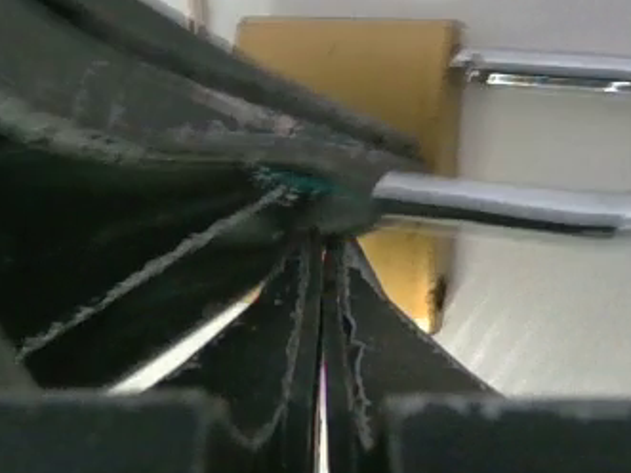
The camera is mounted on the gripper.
Of the spot at pixel 389,216 and the padlock at 347,65, the one with the larger depth is the padlock at 347,65.
In this image, the depth of the spot at pixel 203,109 is roughly 11.6 cm.
The distance from the spot at pixel 477,426 to the padlock at 347,65 is 14.6 cm.
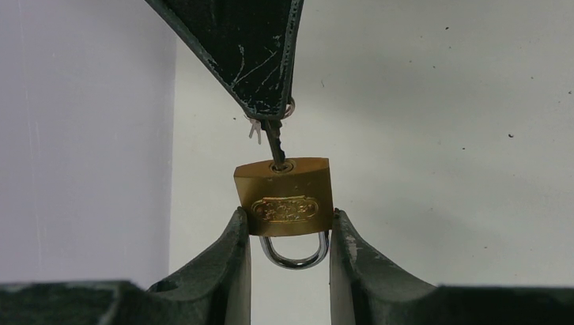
Of the padlock at 282,194 and the spot at pixel 310,91, the one with the larger depth is the spot at pixel 310,91.
In this image, the depth of the spot at pixel 421,253 is roughly 33.7 cm.
The distance from the padlock at 282,194 to the spot at pixel 310,91 is 32.1 cm.
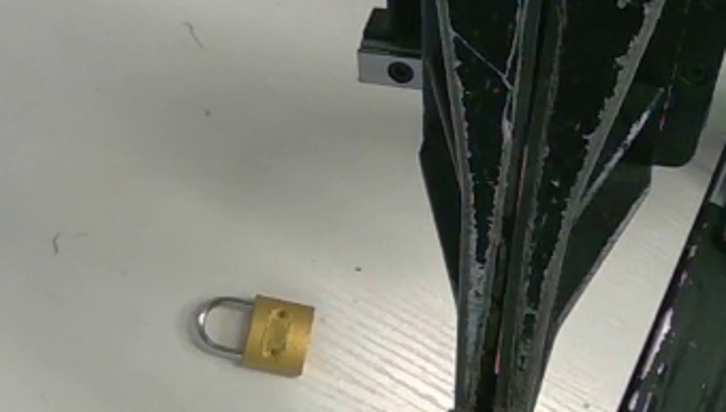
Of the spot at pixel 558,265 and the small padlock at 261,334, the one with the larger depth is the small padlock at 261,334.
In this image, the depth of the spot at pixel 48,282 is roughly 48.1 cm.
The distance from the spot at pixel 95,30 to the small padlock at 261,334 is 18.6 cm.
